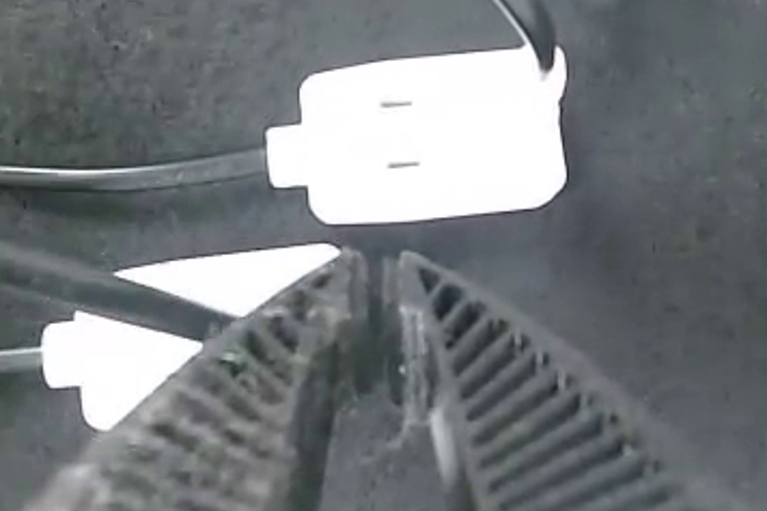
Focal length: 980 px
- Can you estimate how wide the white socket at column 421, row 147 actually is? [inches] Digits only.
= 1.2
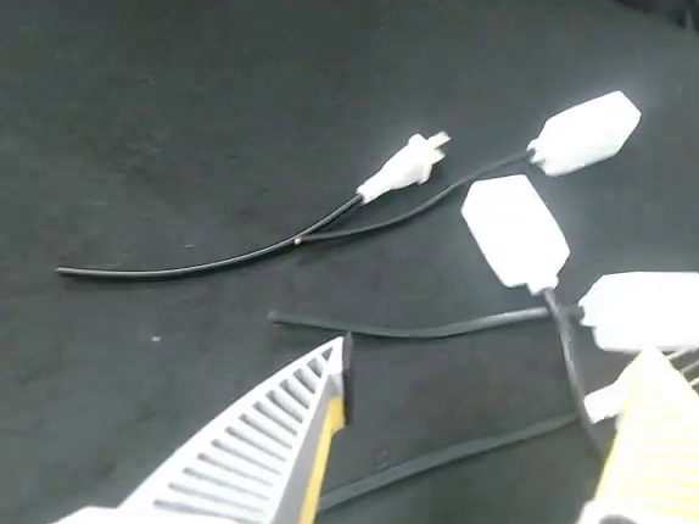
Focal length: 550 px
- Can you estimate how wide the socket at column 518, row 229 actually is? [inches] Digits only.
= 1.3
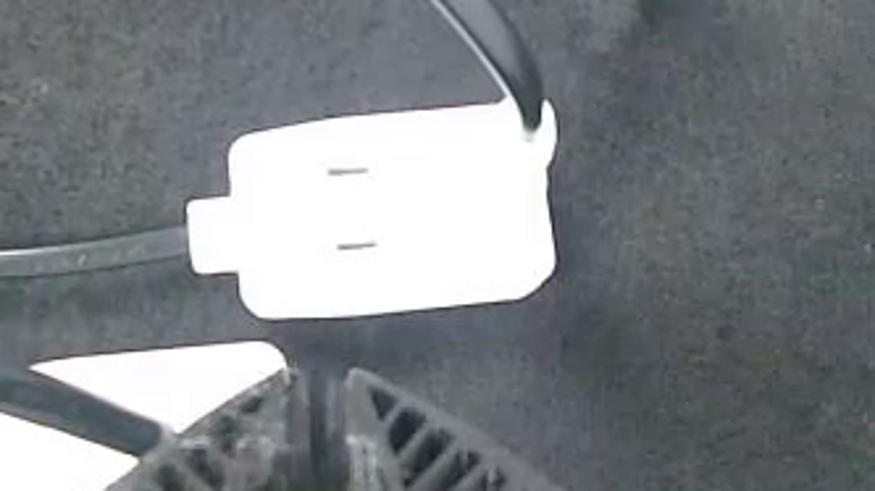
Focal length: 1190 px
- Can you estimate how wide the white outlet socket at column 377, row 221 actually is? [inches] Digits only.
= 1.2
